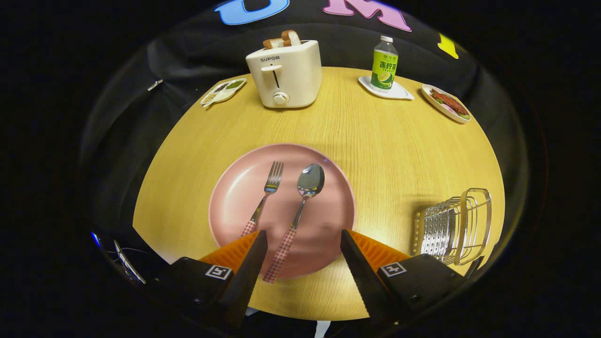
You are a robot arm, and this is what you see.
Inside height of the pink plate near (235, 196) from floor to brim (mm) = 16
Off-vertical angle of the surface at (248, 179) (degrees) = 85
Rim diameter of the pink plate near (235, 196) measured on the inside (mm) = 194
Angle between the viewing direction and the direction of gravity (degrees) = 29
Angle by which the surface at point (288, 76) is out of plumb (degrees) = 4
